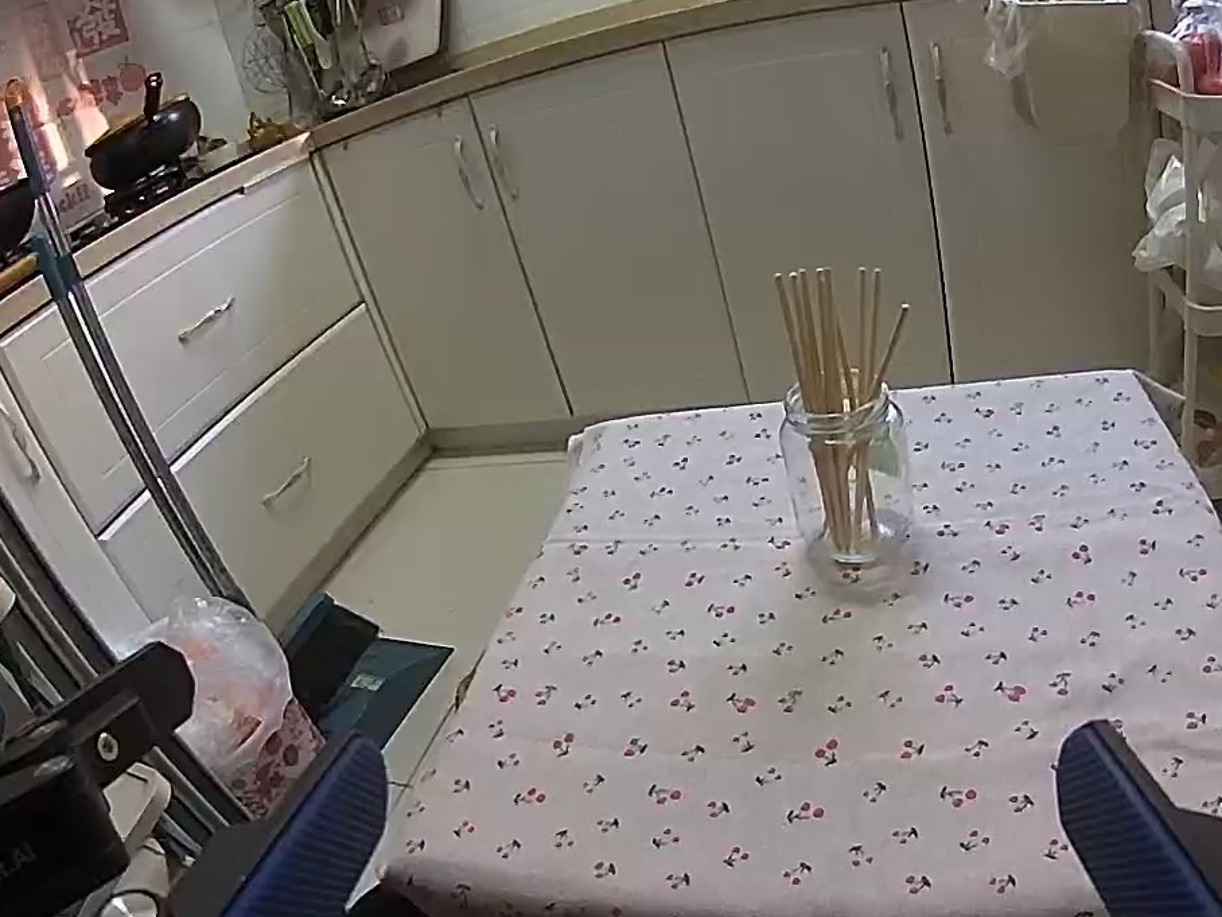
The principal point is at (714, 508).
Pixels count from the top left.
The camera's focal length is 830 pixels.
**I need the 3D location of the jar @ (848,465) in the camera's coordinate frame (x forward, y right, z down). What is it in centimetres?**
(53.4, 8.1, -2.7)

